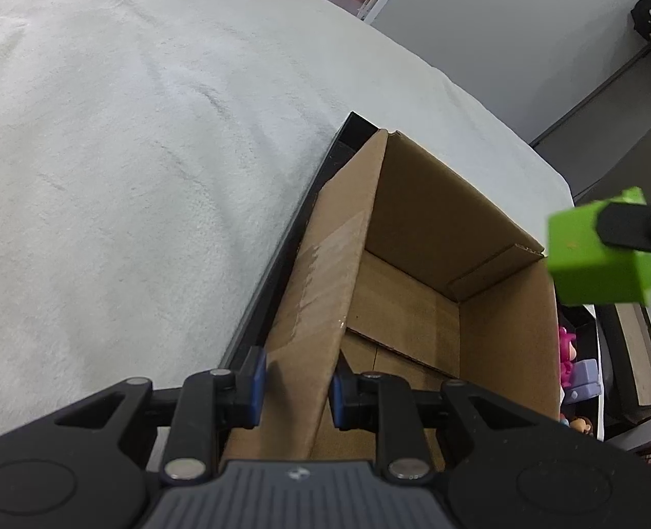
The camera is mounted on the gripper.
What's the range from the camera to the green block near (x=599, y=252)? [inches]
roughly 5.1 inches
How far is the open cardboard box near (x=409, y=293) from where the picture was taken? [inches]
roughly 10.5 inches
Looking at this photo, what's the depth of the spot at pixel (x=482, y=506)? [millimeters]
roughly 49 millimeters
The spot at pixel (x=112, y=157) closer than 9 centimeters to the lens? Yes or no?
no
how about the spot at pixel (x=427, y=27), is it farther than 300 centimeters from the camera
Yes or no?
no
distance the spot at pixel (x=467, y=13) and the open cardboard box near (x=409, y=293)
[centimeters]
roughly 139.1 centimeters
